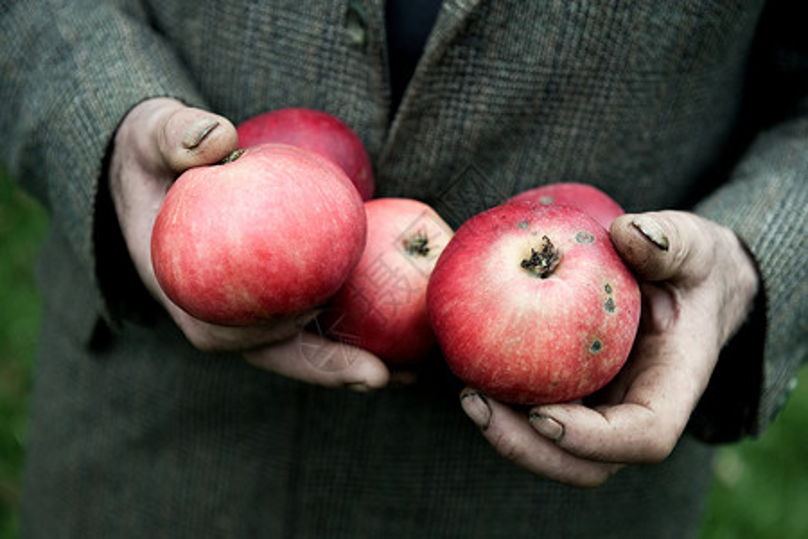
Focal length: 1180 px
### Find the distance between the red apple located at 257,236 and the camera.
a: 0.42 metres b: 1.72 metres c: 0.85 metres
a

### Distance of pixel 112,166 from the lens?
a: 0.74 metres b: 0.50 metres
b

### Camera-to-pixel 40,126 range?
a: 0.52 metres b: 0.32 metres
a

